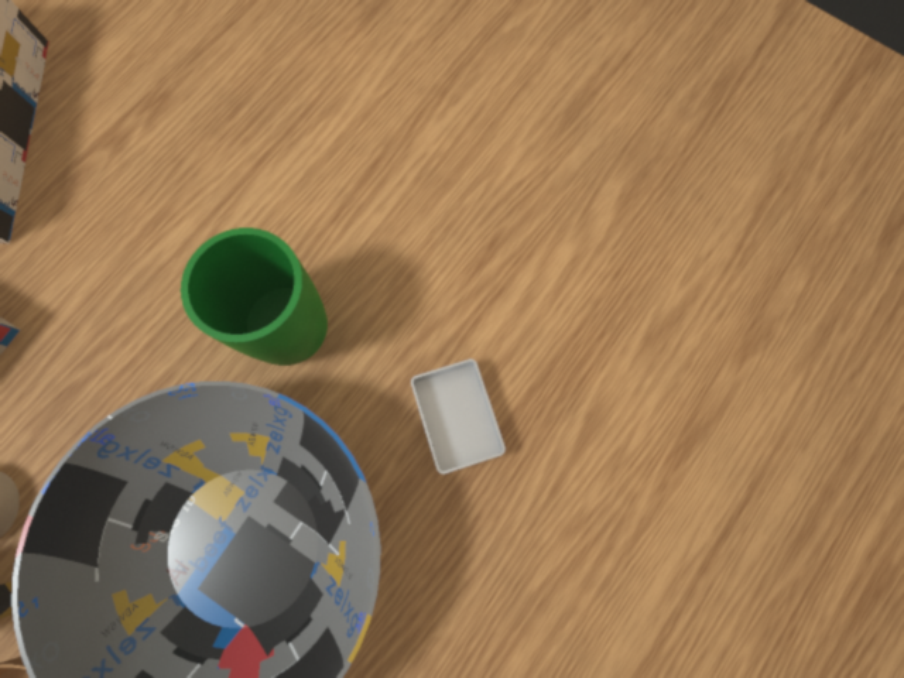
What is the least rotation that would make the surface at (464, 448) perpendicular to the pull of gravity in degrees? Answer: 0
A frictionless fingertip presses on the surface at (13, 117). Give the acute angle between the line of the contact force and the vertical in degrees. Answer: 90
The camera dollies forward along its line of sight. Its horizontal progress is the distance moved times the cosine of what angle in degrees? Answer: 76
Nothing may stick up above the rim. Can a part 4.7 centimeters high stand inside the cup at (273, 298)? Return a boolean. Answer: true
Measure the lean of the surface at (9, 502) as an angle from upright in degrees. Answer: 0
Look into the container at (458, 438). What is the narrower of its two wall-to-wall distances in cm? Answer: 4.6
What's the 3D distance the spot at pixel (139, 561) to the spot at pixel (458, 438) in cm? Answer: 23.0
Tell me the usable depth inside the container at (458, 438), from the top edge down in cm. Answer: 1.8
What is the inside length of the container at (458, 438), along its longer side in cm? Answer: 6.8
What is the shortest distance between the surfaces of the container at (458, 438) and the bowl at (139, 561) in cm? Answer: 6.0
